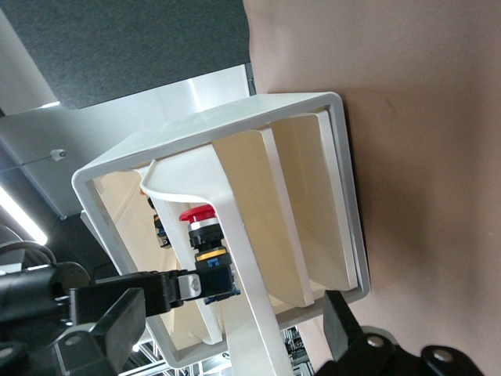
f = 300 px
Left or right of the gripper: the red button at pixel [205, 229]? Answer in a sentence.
Compared with the jaws, the red button at pixel [205, 229] is off to the left.
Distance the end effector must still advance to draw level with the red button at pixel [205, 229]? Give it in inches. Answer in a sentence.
The approach-axis offset between the TCP and the red button at pixel [205, 229] is 5.4 in.
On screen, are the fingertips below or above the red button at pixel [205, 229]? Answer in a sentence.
The fingertips appear below the red button at pixel [205, 229] in the camera image.
